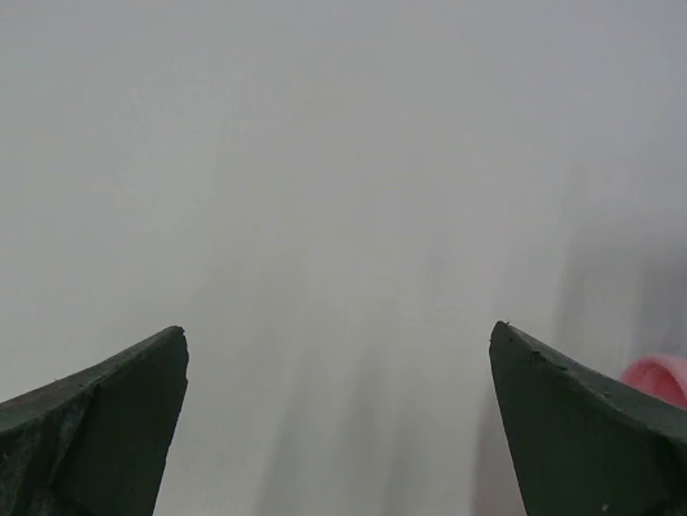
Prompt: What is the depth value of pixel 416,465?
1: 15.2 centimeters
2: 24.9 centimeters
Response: 2

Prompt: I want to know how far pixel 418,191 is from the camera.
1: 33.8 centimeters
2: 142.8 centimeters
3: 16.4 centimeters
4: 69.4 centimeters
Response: 1

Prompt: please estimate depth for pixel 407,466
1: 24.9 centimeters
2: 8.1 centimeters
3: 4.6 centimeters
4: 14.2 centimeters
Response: 1

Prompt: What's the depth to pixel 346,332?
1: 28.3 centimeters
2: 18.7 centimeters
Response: 1

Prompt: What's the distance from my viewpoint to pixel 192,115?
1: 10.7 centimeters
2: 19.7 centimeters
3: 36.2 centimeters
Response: 3

